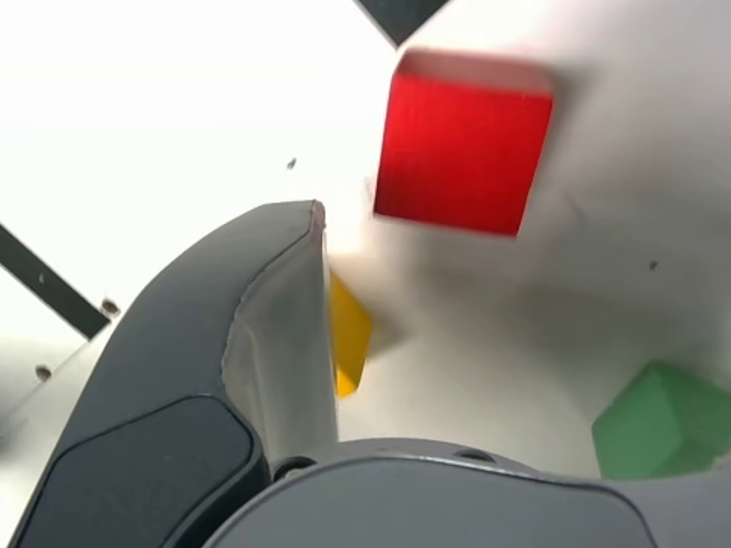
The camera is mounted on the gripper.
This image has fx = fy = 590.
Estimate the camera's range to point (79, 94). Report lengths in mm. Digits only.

204

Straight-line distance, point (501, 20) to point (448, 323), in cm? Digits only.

10.8

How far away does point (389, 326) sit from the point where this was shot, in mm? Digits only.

234

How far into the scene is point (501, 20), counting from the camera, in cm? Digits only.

17.3

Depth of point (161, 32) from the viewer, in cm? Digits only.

18.9

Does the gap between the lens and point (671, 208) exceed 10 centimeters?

yep

